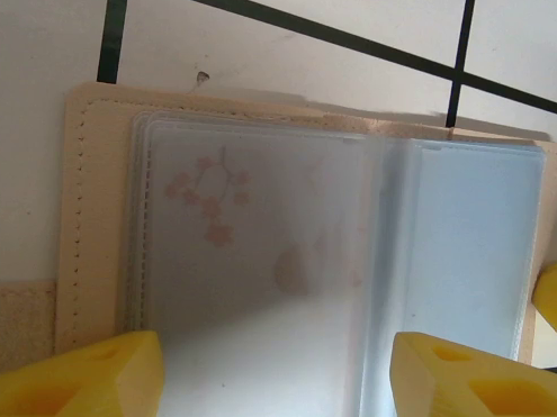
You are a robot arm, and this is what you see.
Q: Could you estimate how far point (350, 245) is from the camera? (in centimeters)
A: roughly 11.4 cm
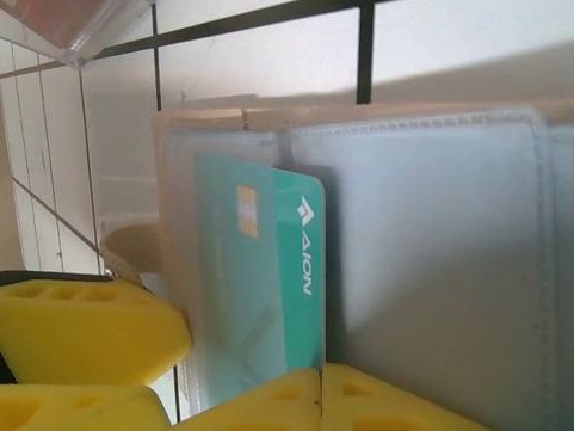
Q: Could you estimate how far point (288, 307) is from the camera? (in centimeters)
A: roughly 9.5 cm
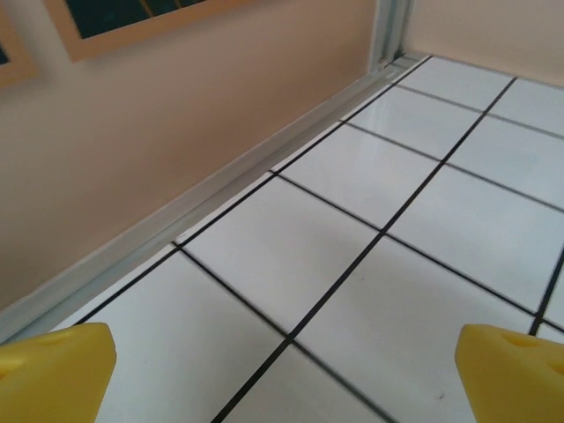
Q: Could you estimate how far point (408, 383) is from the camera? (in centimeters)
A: roughly 17.2 cm
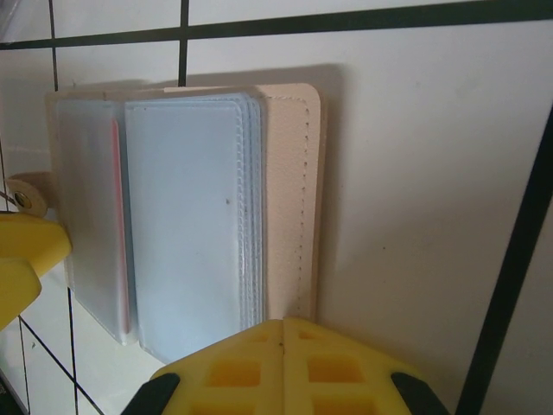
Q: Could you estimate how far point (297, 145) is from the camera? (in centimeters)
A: roughly 8.1 cm
